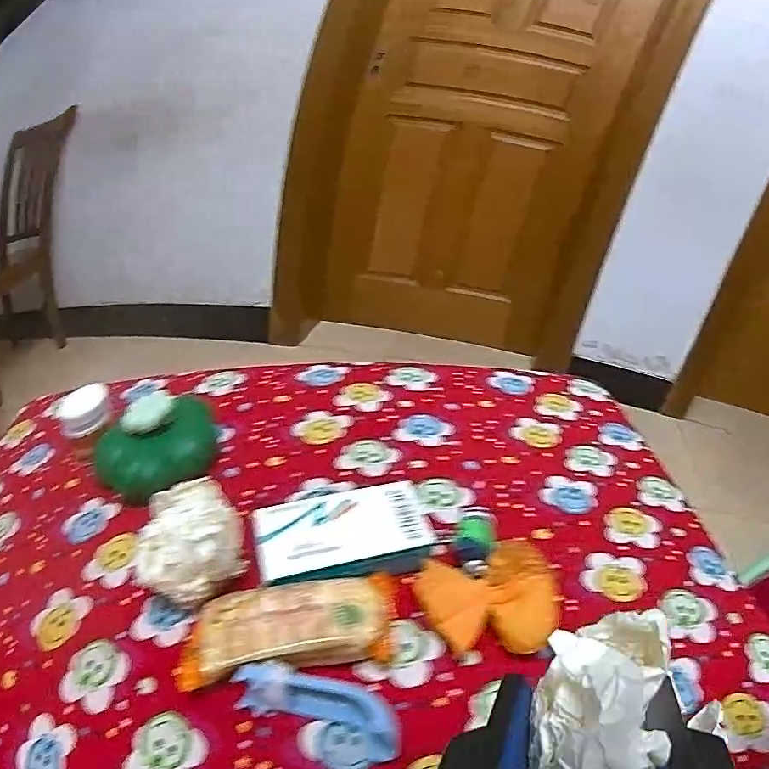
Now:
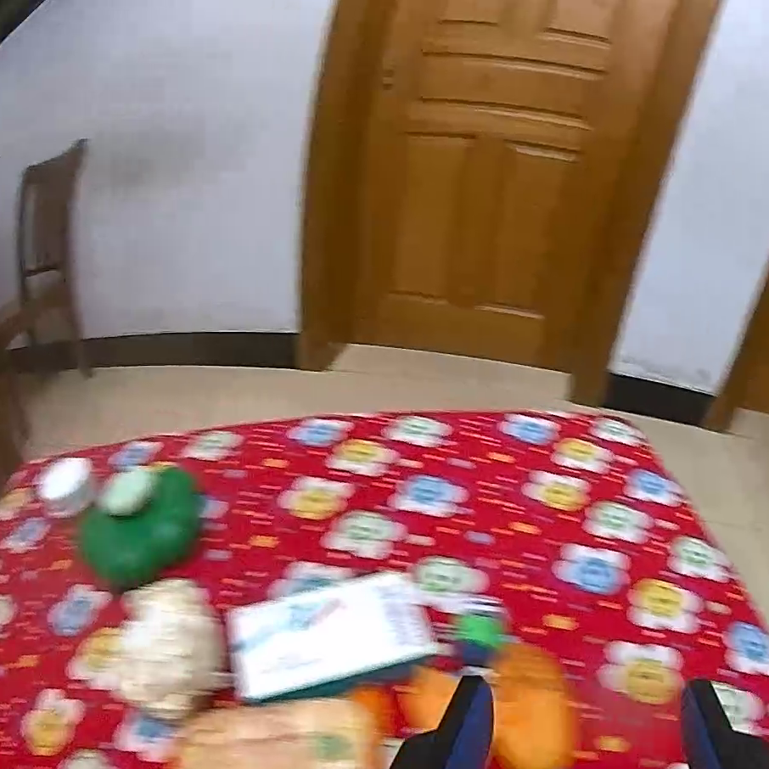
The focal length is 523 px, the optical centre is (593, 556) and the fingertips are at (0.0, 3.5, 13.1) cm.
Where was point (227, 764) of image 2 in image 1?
[247, 635]
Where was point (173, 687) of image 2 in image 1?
[199, 568]
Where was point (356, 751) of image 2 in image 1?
[371, 620]
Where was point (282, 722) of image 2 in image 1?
[301, 597]
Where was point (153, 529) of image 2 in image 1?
[171, 446]
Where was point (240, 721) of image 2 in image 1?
[261, 598]
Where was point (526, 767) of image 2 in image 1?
[516, 642]
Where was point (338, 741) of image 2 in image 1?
[354, 611]
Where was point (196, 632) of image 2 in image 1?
[224, 520]
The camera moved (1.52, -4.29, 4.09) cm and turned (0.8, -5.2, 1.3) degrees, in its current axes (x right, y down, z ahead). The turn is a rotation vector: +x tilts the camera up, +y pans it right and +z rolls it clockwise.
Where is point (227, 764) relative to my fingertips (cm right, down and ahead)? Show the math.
Match in image 1: (247, 635)
Lens distortion: too large to triangulate
Depth by eye ~ 15.5 cm
Right of the camera ~ -14.3 cm
Down from the camera ~ 8.1 cm
Offset = (right, down, depth) - fingertips = (-14.3, 8.1, 15.5) - (0.0, 3.5, 13.1) = (-14.3, 4.6, 2.4) cm
Would the fingertips close on that exact spot? no
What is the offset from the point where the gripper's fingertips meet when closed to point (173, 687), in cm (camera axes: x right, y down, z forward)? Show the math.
Match in image 1: (199, 568)
Lens distortion: too large to triangulate
Depth by eye ~ 15.9 cm
Right of the camera ~ -17.4 cm
Down from the camera ~ 5.4 cm
Offset = (right, down, depth) - fingertips = (-17.4, 5.4, 15.9) - (0.0, 3.5, 13.1) = (-17.4, 1.9, 2.8) cm
Would the fingertips close on that exact spot? no
